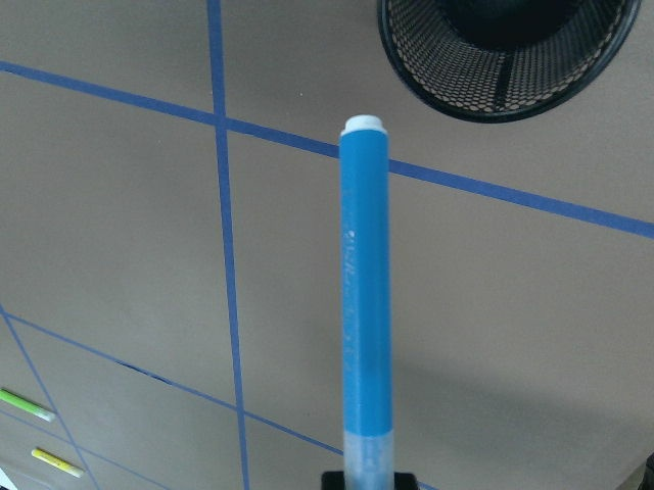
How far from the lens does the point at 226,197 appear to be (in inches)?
16.01

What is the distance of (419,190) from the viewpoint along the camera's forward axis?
1.106 feet

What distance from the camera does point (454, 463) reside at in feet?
1.700

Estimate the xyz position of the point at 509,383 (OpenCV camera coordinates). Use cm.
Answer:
(16.1, 12.4, 41.7)

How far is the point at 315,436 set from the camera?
0.591 metres

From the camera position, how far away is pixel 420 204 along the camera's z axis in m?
0.343

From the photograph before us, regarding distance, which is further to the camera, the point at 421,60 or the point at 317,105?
the point at 317,105

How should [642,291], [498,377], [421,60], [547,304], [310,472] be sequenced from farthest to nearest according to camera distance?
[310,472]
[498,377]
[547,304]
[642,291]
[421,60]

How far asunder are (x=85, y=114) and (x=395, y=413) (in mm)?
419

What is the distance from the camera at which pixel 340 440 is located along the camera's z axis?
574mm

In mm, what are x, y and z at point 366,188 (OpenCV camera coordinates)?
(11, -16, 136)

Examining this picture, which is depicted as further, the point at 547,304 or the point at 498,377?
the point at 498,377

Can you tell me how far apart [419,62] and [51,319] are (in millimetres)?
641

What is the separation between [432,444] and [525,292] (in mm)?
242

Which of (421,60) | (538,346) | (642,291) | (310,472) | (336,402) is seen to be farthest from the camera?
(310,472)

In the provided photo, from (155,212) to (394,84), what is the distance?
266mm

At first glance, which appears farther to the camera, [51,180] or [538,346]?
[51,180]

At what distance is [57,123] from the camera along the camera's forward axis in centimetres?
42.5

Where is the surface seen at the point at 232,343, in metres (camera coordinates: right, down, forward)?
(-0.107, 0.114, 0.534)

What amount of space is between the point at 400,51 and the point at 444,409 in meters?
0.378

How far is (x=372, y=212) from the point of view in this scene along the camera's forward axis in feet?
0.447

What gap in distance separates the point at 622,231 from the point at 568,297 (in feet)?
0.214

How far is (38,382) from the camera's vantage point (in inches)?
32.16
